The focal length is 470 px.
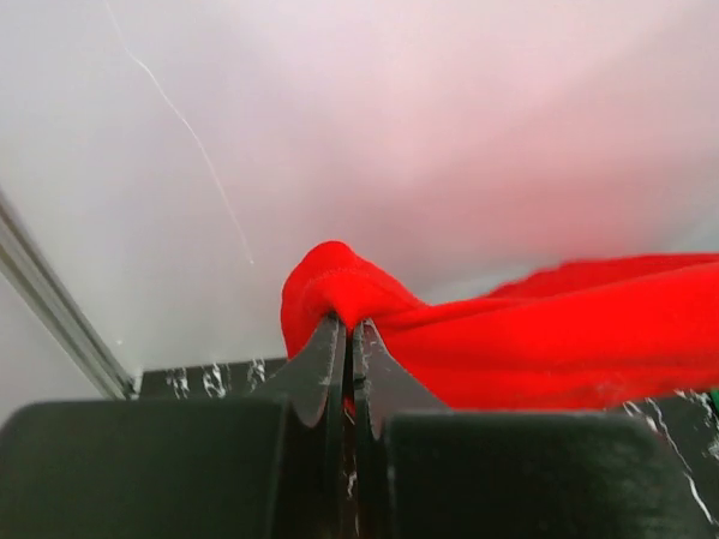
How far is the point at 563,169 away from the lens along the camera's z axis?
0.520 m

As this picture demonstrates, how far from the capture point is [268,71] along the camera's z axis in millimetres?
386

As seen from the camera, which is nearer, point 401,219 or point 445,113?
point 445,113

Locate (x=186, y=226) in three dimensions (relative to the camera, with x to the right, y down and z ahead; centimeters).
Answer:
(-18.6, -4.6, 50.1)

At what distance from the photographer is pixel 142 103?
0.390m

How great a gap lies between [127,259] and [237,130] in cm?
21.7

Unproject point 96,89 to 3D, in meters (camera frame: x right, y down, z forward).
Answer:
(-0.214, -0.147, 0.375)

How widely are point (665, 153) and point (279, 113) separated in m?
0.431

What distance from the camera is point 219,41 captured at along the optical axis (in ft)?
1.189

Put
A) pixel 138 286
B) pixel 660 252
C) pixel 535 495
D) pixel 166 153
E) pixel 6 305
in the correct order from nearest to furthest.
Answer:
pixel 535 495
pixel 166 153
pixel 6 305
pixel 138 286
pixel 660 252

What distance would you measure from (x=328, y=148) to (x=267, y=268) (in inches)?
7.34

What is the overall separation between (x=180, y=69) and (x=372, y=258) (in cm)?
30.7

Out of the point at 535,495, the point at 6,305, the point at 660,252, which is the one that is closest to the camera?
the point at 535,495

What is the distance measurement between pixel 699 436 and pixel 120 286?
2.697 ft

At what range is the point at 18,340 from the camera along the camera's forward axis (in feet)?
1.587

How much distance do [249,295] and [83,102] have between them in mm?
298

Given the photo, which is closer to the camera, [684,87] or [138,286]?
[684,87]

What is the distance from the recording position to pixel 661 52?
1.397 feet

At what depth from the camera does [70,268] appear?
52.3cm

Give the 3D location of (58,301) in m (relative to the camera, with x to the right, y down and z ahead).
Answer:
(-0.349, 0.038, 0.535)

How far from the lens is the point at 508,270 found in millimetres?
653

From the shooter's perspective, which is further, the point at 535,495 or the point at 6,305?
the point at 6,305

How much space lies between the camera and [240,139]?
1.414 ft
